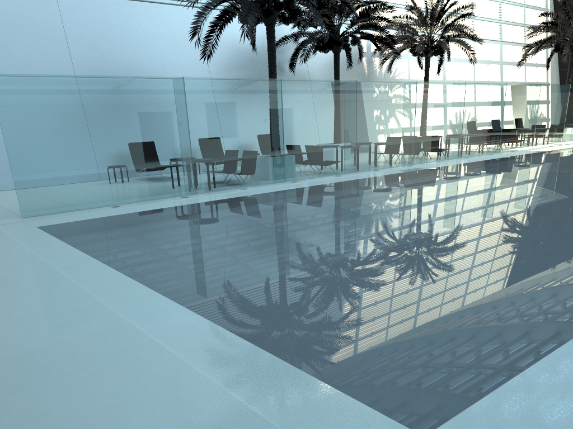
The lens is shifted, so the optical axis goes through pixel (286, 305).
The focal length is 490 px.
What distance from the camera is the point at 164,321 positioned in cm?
439

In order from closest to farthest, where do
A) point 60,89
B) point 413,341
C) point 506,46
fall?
point 413,341 < point 60,89 < point 506,46

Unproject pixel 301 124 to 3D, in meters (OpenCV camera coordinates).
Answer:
(0.41, -5.01, 13.53)

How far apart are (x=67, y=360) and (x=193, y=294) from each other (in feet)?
5.48

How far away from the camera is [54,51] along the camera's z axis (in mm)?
15281

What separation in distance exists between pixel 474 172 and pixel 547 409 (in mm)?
12920

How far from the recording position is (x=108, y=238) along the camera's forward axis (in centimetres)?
785

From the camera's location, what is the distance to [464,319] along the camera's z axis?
13.8 ft

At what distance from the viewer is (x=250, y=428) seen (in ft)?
9.02

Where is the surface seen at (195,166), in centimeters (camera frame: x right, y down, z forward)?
(-222, -337, 1185)

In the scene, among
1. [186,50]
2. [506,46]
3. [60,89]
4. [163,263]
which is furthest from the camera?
[506,46]

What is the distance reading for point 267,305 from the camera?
4.71 metres

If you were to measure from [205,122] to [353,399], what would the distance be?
1028 centimetres

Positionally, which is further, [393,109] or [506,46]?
[506,46]

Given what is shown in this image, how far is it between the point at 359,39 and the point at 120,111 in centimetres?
1135

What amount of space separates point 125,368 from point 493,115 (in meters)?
19.9

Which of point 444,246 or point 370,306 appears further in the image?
point 444,246

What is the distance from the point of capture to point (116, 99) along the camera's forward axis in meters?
10.3

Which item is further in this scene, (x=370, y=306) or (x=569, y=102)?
(x=569, y=102)

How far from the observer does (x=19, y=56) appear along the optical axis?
1470 cm

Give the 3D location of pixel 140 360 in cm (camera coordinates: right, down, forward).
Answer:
(-109, 41, 362)

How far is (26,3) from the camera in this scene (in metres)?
14.7

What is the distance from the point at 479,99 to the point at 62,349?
18986 millimetres
